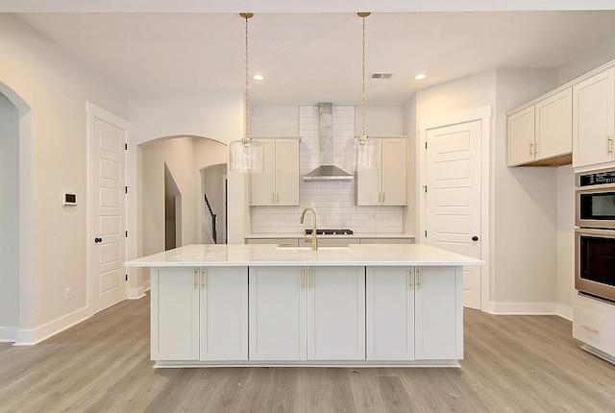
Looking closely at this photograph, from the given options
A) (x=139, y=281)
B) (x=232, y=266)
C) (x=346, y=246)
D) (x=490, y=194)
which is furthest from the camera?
(x=139, y=281)

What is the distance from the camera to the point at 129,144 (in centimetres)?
513

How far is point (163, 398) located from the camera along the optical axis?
237cm

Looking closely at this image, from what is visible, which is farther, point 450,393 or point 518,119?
point 518,119

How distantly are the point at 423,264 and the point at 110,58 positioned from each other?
394cm

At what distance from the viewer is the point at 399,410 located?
2.20m

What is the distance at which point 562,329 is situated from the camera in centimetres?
370

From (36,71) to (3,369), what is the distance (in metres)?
2.66

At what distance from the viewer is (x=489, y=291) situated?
435 cm

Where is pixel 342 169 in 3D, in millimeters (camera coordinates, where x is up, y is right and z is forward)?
(596, 565, 5777)

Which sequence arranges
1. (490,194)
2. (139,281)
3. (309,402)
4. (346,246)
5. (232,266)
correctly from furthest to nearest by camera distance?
(139,281) → (490,194) → (346,246) → (232,266) → (309,402)

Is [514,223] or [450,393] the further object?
[514,223]

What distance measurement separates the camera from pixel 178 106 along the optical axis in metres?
5.12

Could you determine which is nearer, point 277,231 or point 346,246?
point 346,246

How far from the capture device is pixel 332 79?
4602 millimetres

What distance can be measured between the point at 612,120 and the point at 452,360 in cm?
226

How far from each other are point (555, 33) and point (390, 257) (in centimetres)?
280

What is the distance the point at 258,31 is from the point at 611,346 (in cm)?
400

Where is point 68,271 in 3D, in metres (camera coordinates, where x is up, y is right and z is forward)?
(-0.70, -2.58, 3.87)

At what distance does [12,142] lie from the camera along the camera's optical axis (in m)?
3.46

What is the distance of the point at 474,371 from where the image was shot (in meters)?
2.74

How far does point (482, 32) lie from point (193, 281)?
3447mm

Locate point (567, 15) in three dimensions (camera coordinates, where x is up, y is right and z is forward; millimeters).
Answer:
(1663, 2266, 3127)
